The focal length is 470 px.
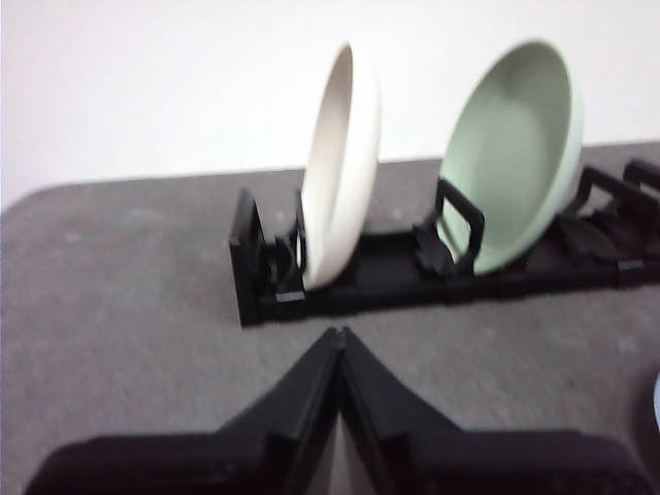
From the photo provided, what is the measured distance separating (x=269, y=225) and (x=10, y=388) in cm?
29.6

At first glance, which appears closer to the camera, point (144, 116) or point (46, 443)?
point (46, 443)

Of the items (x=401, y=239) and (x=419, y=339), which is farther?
(x=401, y=239)

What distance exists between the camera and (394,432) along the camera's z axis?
7.6cm

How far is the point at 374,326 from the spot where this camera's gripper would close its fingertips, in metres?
0.248

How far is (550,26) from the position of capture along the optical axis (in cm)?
70.7

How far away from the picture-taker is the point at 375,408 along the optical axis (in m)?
0.086

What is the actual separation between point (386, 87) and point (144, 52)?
1.142ft

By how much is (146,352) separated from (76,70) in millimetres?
498

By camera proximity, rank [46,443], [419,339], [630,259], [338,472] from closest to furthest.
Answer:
1. [338,472]
2. [46,443]
3. [419,339]
4. [630,259]

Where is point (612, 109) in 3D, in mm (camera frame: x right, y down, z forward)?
(454, -229, 778)

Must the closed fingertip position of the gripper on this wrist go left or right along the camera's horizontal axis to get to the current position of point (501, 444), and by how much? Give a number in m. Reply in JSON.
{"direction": "right", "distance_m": 0.018}

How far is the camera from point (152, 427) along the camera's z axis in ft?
0.945

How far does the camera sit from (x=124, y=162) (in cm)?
71.8

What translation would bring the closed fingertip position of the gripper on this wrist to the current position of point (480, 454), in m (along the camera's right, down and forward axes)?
(0.015, -0.006, -0.069)

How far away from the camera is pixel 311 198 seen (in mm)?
446

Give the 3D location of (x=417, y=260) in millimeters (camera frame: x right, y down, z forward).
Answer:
(77, 12, 452)

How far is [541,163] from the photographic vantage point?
35.8 cm

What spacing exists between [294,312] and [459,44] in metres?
0.529

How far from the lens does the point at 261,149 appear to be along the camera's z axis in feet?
2.405

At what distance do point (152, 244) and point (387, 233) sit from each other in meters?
0.255

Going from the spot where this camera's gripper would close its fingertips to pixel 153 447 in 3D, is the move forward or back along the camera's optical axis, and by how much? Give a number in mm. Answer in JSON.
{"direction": "back", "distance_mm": 67}

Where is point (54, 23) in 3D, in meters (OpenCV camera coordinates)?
(-0.380, -0.302, 0.628)

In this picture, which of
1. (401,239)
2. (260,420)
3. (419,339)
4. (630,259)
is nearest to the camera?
(260,420)

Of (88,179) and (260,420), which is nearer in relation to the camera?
(260,420)

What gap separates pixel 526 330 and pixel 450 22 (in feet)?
1.680

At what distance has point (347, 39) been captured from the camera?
0.678 metres
